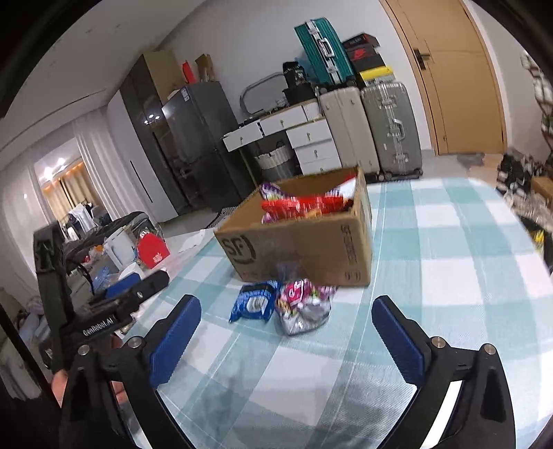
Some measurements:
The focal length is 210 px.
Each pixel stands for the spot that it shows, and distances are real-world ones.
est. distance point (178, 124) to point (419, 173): 258 centimetres
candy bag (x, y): (303, 307)
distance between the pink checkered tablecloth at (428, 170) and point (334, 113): Not in this picture
